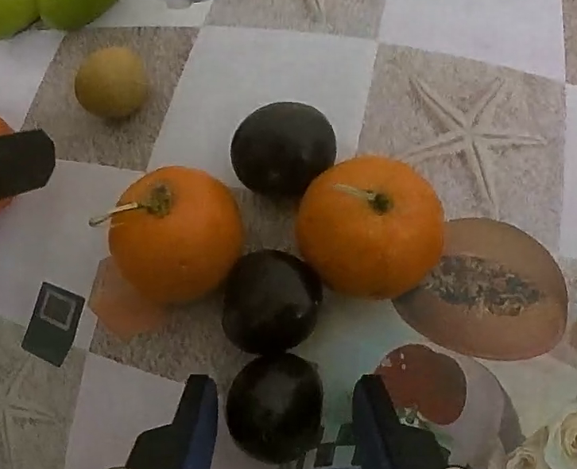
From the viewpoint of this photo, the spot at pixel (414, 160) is 0.145 meters away.
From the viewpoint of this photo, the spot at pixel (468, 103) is 0.146 meters away.
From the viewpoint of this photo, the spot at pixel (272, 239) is 0.144 meters away.
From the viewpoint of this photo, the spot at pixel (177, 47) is 0.172 meters away.
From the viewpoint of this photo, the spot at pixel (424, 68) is 0.152 meters away.
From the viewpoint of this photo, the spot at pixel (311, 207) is 0.118 meters away.
